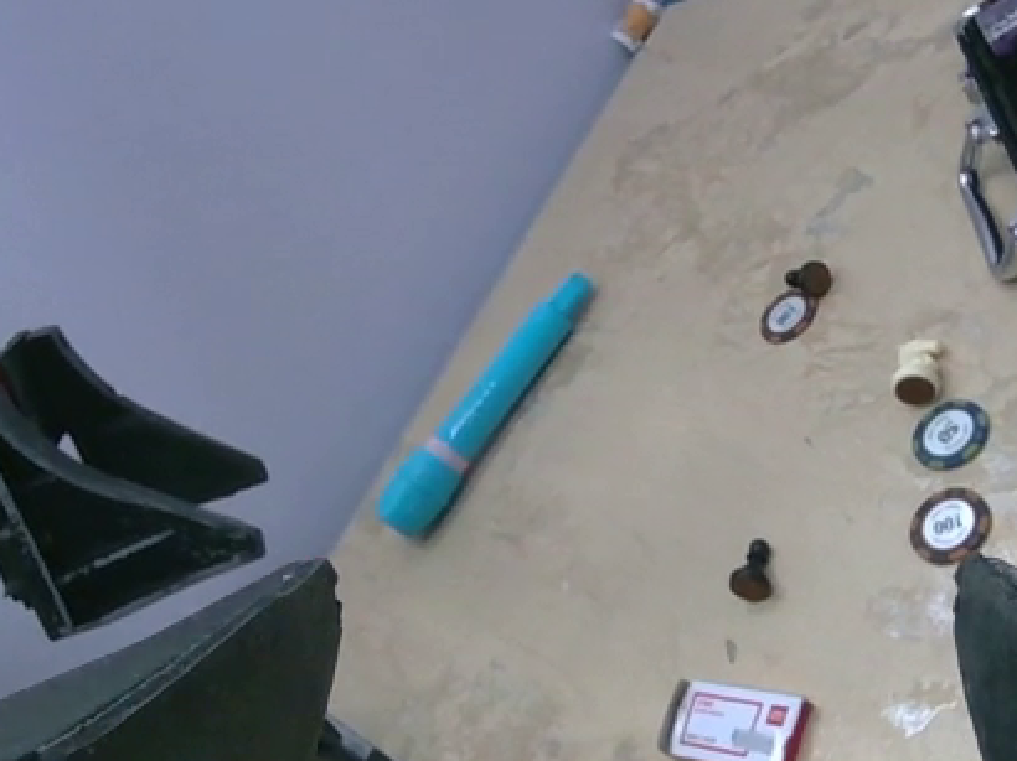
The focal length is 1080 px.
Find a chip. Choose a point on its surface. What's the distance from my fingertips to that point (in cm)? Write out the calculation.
Where the fingertips would meet: at (634, 642), depth: about 14.8 cm
Chip: at (953, 430), depth: about 53.6 cm
Ahead = object depth - fingertip depth = 53.6 - 14.8 = 38.8 cm
Right of the fingertips: about 15.4 cm
Down from the fingertips: about -3.7 cm
Total distance = sqrt(ahead^2 + right^2 + down^2) = sqrt(38.8^2 + 15.4^2 + (-3.7)^2) = 41.9 cm
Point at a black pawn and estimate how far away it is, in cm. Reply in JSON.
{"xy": [747, 583], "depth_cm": 55.2}
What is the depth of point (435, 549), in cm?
77.8
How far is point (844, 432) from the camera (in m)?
0.58
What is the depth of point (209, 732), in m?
0.11
